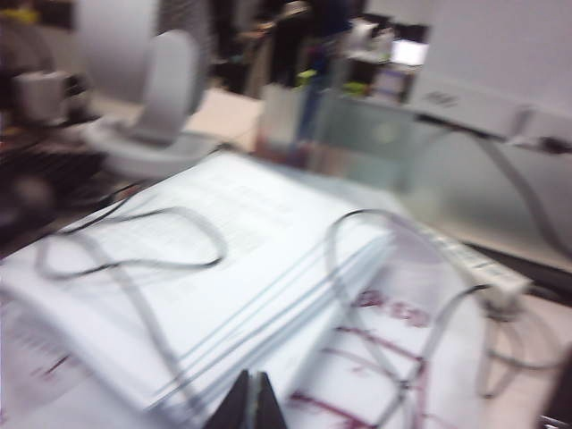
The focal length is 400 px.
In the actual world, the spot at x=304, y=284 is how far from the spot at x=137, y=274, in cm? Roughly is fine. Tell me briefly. Just about 13 centimetres.
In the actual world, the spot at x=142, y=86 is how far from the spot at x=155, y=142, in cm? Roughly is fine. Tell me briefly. Just about 12 centimetres.
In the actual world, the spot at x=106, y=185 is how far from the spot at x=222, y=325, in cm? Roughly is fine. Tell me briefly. Just about 35 centimetres.
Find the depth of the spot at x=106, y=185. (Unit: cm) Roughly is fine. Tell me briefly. It's about 54 centimetres away.
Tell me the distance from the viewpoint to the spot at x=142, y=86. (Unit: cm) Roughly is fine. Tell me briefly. 54 centimetres.
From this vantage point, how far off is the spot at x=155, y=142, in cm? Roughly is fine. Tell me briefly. Maybe 64 centimetres.
